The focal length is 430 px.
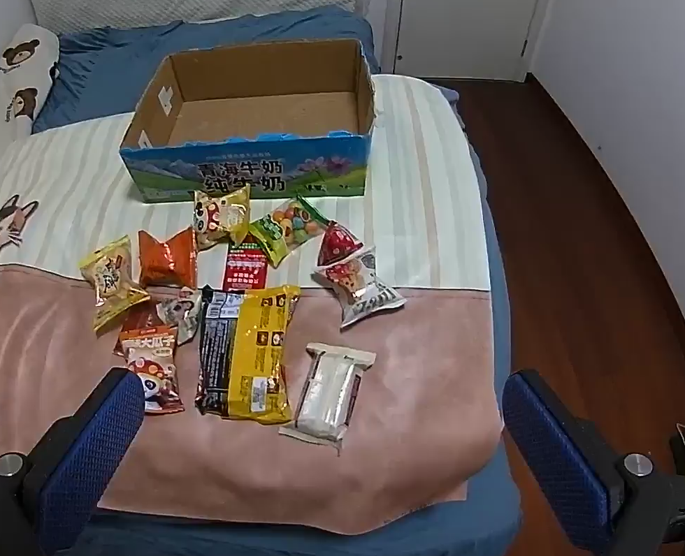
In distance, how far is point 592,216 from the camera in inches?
66.72

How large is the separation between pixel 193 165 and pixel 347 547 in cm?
54.4

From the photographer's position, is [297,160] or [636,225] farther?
[636,225]

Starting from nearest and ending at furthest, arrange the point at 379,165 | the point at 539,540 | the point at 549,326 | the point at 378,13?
the point at 379,165
the point at 539,540
the point at 549,326
the point at 378,13

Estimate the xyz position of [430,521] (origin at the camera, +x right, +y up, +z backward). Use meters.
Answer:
(0.123, -0.334, -0.515)

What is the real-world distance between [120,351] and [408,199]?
431 mm

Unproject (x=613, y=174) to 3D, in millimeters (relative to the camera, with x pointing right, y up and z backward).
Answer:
(1285, 461, -1704)

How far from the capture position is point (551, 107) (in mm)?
2069

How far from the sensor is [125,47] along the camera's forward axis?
1.453 metres

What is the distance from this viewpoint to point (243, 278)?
539mm

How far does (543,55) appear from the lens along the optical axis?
199.6 centimetres

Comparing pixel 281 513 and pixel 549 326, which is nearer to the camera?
pixel 281 513

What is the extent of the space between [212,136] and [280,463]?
510mm

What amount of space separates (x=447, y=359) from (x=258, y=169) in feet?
1.095

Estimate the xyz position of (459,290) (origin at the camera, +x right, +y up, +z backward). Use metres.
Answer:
(0.145, -0.016, -0.522)

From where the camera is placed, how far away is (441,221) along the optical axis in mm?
567

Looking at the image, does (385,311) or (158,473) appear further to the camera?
(385,311)

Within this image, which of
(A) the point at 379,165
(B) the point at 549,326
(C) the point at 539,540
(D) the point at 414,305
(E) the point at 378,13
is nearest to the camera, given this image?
(D) the point at 414,305

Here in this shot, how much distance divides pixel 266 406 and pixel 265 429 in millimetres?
25

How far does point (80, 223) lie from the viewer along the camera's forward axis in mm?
560

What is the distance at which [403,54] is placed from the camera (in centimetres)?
203.7

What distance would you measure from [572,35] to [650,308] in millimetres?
1363

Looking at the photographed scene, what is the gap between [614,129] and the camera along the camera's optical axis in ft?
5.294
